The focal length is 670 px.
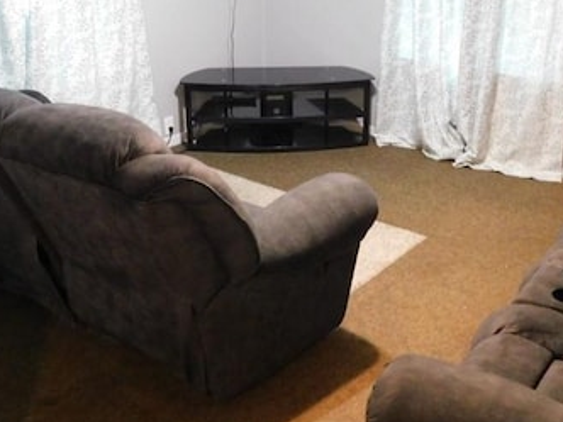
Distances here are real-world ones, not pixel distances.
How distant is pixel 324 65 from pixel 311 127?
473 millimetres

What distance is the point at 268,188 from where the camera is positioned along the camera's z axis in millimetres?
3998

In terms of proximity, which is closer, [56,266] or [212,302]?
[212,302]

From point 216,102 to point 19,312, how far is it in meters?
2.31

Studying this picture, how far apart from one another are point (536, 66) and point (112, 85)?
2.52 m

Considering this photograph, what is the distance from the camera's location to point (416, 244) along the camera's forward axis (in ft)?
10.8

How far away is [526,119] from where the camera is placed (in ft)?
13.1

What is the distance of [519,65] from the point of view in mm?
3942

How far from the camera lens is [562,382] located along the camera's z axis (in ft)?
5.41

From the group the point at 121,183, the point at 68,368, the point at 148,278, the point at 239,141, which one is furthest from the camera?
the point at 239,141

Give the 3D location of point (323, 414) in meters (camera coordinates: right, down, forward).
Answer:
(0.14, 0.66, 2.23)

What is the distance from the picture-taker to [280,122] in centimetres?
451

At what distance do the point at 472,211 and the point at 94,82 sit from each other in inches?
89.4

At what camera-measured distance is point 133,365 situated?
8.19ft

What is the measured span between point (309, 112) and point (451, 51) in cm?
103

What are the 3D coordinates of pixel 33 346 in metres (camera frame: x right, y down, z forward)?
(-0.92, 0.50, 2.63)

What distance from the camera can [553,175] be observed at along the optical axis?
401 cm

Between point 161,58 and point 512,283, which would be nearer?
point 512,283

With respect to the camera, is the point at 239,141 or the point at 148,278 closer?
the point at 148,278

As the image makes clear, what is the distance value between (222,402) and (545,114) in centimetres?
273

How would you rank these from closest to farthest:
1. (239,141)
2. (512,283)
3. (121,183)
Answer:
(121,183) < (512,283) < (239,141)

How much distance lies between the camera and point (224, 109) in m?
4.57

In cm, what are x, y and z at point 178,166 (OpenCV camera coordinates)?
(-25, -11, 169)
